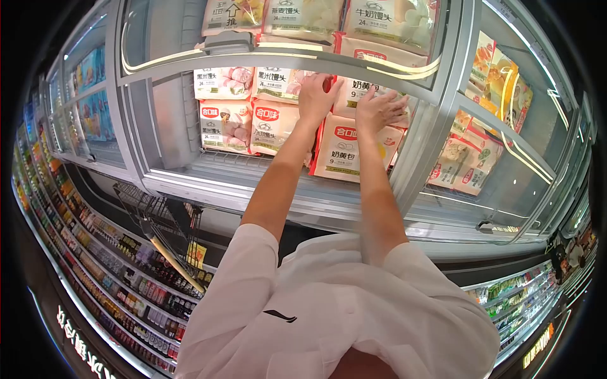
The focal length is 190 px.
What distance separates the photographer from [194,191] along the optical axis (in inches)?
16.98

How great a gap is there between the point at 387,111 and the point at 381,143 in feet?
0.45

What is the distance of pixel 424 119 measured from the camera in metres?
0.29

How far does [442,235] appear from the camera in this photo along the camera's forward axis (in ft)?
1.50

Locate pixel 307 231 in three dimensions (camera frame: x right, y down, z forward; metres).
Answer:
(-0.008, 0.163, 0.719)

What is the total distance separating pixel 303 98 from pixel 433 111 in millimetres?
279

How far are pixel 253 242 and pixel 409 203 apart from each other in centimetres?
33.0

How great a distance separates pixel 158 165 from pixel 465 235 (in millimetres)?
998

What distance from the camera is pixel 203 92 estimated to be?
520 millimetres

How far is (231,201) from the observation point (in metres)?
0.45

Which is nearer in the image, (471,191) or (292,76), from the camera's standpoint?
(292,76)

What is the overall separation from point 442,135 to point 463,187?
628mm

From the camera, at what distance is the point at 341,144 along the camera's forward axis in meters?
0.53

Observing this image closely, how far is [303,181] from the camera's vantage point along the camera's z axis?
67.0cm

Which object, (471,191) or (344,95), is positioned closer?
(344,95)

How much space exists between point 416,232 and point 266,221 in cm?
38.6

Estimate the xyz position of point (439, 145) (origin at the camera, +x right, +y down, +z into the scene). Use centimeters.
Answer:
(24.7, -8.0, 30.0)

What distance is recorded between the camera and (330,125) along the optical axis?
0.48 metres

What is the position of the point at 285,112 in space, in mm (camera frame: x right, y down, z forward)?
(-71, -220, 534)

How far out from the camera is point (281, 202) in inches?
12.45
